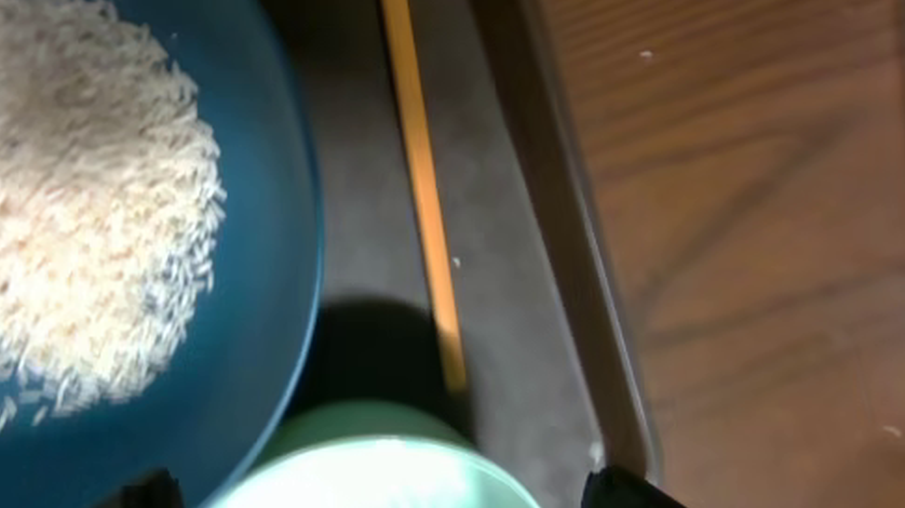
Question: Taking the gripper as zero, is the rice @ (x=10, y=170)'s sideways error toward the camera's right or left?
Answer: left

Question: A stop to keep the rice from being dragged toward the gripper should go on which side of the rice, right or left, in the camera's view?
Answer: right

